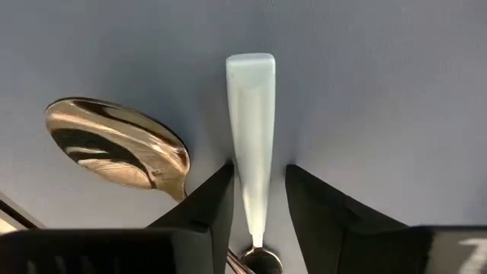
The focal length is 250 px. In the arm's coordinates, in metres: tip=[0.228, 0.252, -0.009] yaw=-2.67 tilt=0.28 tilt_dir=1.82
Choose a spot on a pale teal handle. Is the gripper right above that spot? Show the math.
Pale teal handle: at (253, 189)
Spot straight below the gripper: (266, 180)
Error right in the image ≈ -0.006 m
Error up in the image ≈ 0.001 m
Image right, in the arm's axes = (cos(yaw), sin(yaw)) = (cos(-2.67), sin(-2.67)) = (-0.891, -0.454)
Image up, in the arm's axes = (-sin(yaw), cos(yaw)) = (0.454, -0.891)
Move = error right × image right + error up × image up = -0.006 × (-0.891, -0.454) + 0.001 × (0.454, -0.891) = (0.006, 0.002) m
New position = tip + move = (0.228, 0.252) + (0.006, 0.002) = (0.234, 0.254) m
Distance to move = √(0.006² + 0.002²) = 0.006 m
Lined up (within 0.02 m)? 0.006 < 0.02, so yes
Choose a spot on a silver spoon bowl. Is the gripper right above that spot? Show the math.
Silver spoon bowl: at (114, 144)
Spot straight below the gripper: (266, 180)
Error right in the image ≈ -0.056 m
Error up in the image ≈ 0.025 m
Image right, in the arm's axes = (cos(yaw), sin(yaw)) = (cos(-2.67), sin(-2.67)) = (-0.891, -0.454)
Image up, in the arm's axes = (-sin(yaw), cos(yaw)) = (0.454, -0.891)
Move = error right × image right + error up × image up = -0.056 × (-0.891, -0.454) + 0.025 × (0.454, -0.891) = (0.061, 0.003) m
New position = tip + move = (0.228, 0.252) + (0.061, 0.003) = (0.289, 0.255) m
Distance to move = √(0.061² + 0.003²) = 0.061 m
Lined up (within 0.02 m)? 0.061 ≥ 0.02, so no
